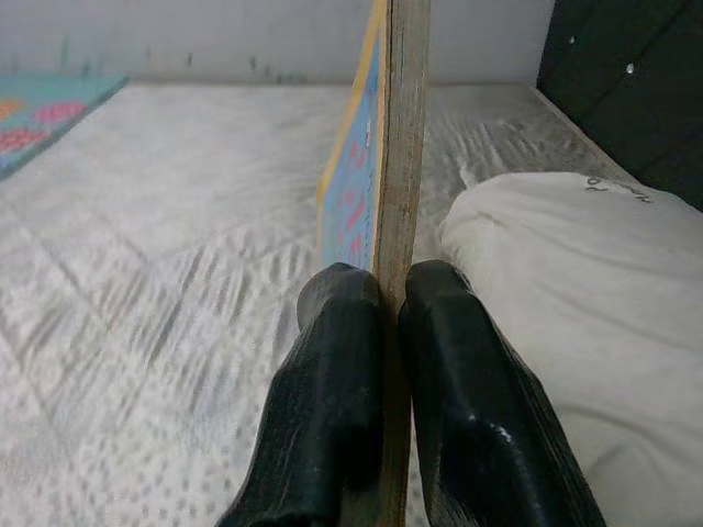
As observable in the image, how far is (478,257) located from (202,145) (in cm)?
69.8

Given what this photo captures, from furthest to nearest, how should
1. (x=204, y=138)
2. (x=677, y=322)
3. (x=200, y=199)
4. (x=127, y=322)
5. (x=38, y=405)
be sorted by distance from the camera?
(x=204, y=138) → (x=200, y=199) → (x=127, y=322) → (x=38, y=405) → (x=677, y=322)

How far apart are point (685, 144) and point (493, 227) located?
1.488ft

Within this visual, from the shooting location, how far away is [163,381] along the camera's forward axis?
1.607 ft

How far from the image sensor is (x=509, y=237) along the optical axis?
1.672 ft

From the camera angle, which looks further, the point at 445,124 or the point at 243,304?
the point at 445,124

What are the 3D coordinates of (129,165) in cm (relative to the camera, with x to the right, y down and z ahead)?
(-45.9, -19.4, 90.6)

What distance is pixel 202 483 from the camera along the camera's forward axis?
403 millimetres

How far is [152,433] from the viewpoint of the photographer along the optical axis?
442mm

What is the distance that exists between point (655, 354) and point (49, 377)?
59.3cm

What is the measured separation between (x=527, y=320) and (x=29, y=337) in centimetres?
57.6

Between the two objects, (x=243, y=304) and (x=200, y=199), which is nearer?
(x=243, y=304)

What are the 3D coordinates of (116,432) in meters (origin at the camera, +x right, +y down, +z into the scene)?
(-0.236, 0.171, 0.443)

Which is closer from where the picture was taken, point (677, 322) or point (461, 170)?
point (677, 322)

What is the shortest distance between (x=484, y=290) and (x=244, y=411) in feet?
0.954

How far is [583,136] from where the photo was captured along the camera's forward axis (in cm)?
100.9

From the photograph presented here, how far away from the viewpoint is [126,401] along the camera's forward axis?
1.542 feet

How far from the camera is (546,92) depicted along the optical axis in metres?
1.200

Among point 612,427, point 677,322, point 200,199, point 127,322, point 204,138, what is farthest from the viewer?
point 204,138

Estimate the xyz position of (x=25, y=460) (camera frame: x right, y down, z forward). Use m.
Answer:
(-0.310, 0.189, 0.422)

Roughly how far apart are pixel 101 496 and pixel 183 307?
0.779ft

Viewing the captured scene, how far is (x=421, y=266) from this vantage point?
0.093m

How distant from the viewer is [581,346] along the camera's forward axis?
0.369 metres
